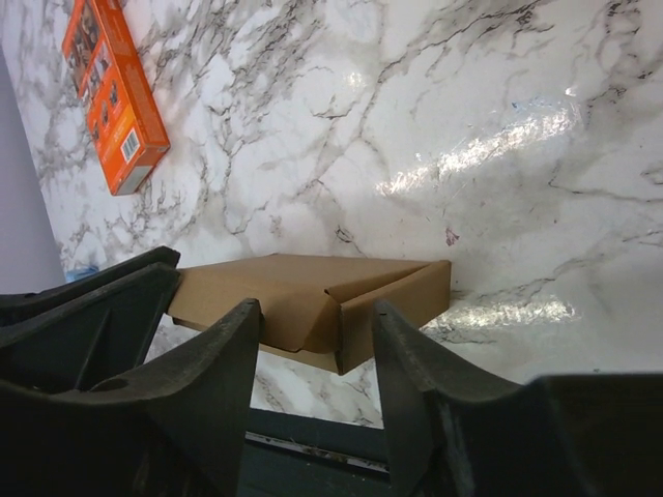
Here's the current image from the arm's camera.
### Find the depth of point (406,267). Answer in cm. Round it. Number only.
19

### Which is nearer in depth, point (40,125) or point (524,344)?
point (524,344)

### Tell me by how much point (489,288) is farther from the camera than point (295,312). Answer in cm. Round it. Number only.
4

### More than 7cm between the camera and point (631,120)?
yes

